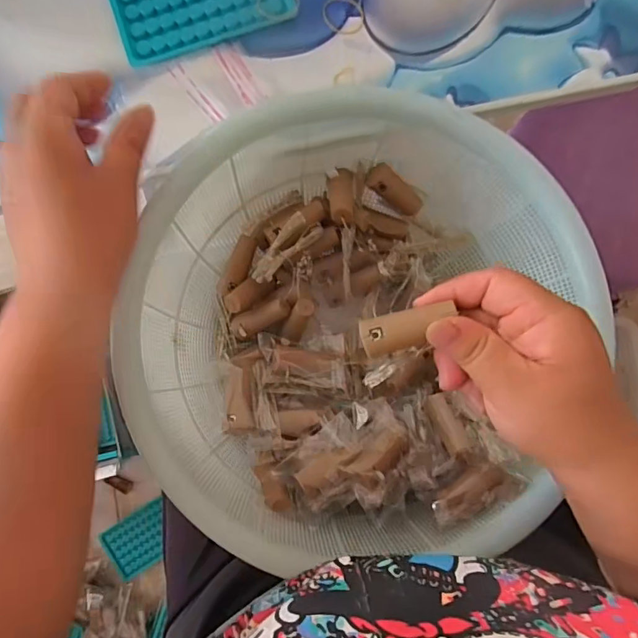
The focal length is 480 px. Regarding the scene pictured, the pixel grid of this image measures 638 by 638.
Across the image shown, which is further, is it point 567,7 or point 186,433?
point 567,7

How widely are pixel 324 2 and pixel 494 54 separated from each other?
13.6cm

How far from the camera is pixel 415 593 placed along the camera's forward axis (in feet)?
0.78

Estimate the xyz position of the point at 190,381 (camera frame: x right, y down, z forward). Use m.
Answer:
(-0.105, 0.051, 0.371)

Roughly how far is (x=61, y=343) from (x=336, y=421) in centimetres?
20.5

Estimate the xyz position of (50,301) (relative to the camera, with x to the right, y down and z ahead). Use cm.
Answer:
(-13.6, -0.8, 22.9)

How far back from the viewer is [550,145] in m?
0.72

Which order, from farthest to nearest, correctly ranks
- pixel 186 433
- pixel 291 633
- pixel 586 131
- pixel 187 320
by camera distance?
1. pixel 586 131
2. pixel 187 320
3. pixel 186 433
4. pixel 291 633

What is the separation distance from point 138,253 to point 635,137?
0.68m

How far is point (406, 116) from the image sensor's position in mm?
374

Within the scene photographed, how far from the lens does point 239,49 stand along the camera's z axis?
387 mm

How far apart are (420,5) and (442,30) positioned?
0.03m

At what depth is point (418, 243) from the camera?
43.4 centimetres

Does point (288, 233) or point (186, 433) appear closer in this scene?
point (186, 433)

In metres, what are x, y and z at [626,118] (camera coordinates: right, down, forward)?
(0.395, -0.257, 0.694)

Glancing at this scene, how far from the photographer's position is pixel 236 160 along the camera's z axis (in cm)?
35.1

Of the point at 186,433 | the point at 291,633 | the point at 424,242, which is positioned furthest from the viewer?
the point at 424,242

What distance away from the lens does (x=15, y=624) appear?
0.20m

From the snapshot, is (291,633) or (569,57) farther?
(569,57)

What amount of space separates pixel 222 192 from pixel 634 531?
12.70 inches

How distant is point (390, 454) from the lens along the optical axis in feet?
1.09

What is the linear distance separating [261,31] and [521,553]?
0.42 metres

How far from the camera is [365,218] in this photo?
0.40 metres
